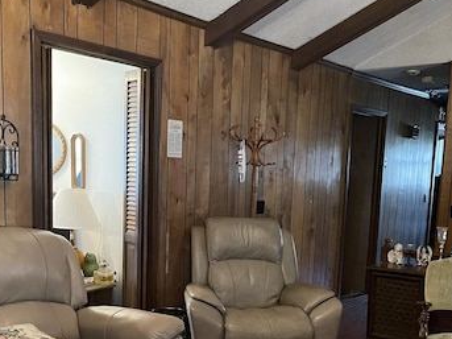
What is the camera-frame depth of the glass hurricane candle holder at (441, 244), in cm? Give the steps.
Edges: (441, 226), (441, 259)
True span across the view ≈ 24.5 cm
Apparent span = 259 - 226 = 33 px
Focal length ≈ 590 px
Distance from the camera = focal length · true span / apparent span = 590 · 24.5 / 33 = 438.0 cm
